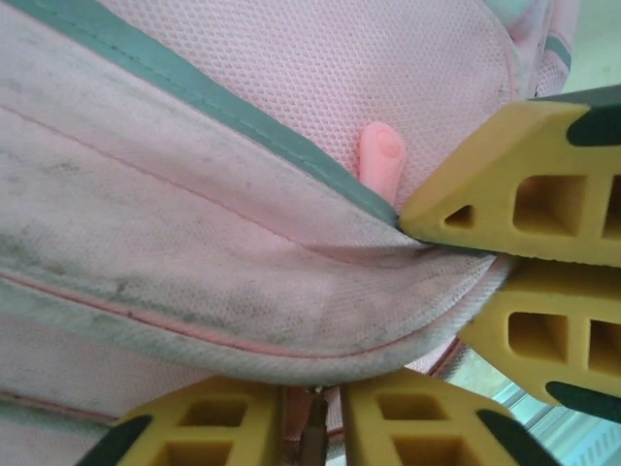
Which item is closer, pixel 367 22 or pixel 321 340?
pixel 321 340

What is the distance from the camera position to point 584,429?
0.317 metres

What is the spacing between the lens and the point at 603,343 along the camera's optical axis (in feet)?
0.243

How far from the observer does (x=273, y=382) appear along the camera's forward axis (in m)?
0.065

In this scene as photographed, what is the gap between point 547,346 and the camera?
76 millimetres

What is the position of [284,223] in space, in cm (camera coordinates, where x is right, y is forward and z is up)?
(-0.5, 8.6, 0.2)

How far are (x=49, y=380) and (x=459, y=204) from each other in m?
0.094

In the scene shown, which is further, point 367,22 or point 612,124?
point 367,22

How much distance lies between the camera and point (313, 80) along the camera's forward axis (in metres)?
0.104

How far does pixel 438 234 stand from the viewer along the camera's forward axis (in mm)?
74

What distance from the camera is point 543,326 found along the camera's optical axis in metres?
0.078

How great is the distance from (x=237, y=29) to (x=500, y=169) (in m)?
0.076

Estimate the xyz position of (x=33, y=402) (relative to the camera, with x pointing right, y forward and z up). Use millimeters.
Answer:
(-61, 83, -38)

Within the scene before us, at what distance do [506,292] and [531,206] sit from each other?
0.056 feet

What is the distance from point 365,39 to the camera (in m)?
0.112

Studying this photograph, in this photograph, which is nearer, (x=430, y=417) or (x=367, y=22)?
(x=430, y=417)

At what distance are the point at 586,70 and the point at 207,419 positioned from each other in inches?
14.36
